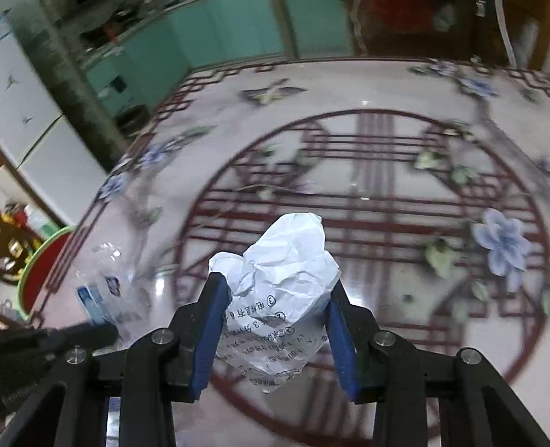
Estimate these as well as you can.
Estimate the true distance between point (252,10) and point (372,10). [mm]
roughly 1784 millimeters

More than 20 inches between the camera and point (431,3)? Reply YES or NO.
YES

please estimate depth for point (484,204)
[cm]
roughly 27.0 centimeters

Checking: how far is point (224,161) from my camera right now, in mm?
roughly 415 millimeters

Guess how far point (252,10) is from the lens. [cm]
roughly 201.1 centimeters

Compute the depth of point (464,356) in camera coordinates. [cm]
roughly 6.2 centimeters

